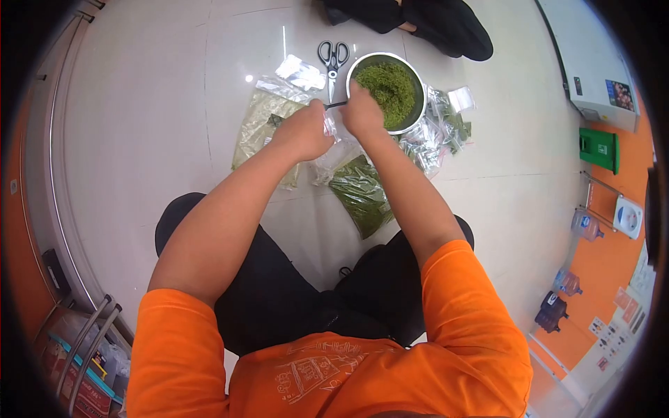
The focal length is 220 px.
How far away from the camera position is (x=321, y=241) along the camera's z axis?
0.644 meters

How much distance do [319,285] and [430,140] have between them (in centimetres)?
58.4

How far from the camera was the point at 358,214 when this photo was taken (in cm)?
60.0

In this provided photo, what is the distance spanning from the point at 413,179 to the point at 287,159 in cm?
19.6

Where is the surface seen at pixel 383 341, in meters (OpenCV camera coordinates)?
(0.089, 0.228, 0.338)

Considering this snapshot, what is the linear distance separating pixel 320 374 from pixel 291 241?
1.509 feet

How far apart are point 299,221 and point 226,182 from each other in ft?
1.229

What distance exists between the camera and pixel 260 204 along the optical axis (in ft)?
0.846

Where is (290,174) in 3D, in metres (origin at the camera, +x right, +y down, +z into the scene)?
(-0.110, -0.107, 0.530)

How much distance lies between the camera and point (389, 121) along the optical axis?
21.17 inches

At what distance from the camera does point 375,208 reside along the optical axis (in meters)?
0.590

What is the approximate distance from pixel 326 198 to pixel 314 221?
75 mm

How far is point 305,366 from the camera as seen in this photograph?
0.698ft

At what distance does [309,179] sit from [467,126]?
0.597 meters

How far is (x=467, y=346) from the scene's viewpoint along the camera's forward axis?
169 mm

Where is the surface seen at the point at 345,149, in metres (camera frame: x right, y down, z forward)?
(0.030, -0.184, 0.568)

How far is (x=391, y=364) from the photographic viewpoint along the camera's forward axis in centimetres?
19.0

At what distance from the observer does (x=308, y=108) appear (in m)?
0.325
